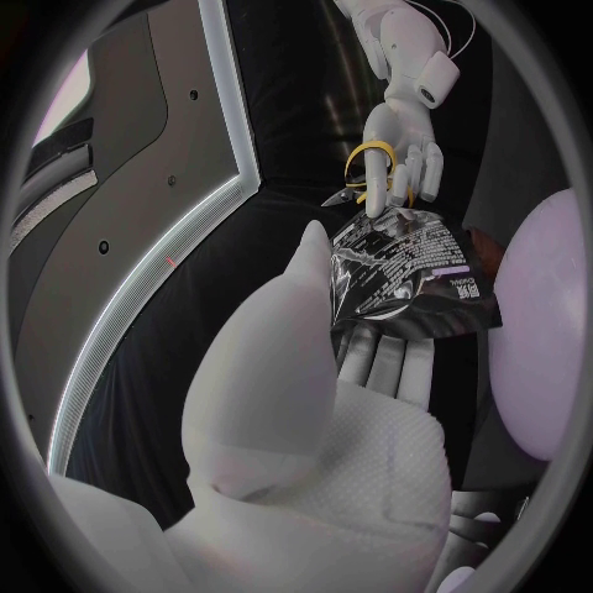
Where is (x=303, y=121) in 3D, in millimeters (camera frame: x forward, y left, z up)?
(1012, -39, 1053)

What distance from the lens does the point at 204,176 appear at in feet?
3.604

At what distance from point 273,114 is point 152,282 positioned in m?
1.422

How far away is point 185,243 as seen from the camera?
114.3 centimetres

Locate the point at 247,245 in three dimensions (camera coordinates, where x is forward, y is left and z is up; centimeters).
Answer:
(109.3, 34.3, 27.9)

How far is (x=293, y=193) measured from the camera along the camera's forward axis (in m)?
1.398

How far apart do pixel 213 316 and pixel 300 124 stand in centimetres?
125.0

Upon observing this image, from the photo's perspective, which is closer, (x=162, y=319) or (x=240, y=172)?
(x=162, y=319)

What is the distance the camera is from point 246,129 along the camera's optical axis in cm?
118.6

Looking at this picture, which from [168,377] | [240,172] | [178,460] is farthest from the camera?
[240,172]

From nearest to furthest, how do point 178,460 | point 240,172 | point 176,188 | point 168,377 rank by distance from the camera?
point 178,460 → point 168,377 → point 176,188 → point 240,172

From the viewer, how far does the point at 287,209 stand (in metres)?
1.272

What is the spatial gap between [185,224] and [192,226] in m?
0.057

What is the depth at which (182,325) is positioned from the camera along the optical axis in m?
0.812

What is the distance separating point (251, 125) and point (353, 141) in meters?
0.919

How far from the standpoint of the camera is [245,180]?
142.7 cm

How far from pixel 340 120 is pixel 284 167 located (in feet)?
2.056

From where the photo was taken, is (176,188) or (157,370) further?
(176,188)

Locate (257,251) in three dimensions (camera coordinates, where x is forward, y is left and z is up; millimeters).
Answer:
(1036, 258, 229)

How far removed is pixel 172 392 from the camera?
0.612 metres

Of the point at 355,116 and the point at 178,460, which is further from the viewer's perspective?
the point at 355,116

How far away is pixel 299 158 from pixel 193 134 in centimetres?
86.8

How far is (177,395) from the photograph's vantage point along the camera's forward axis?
1.972 ft
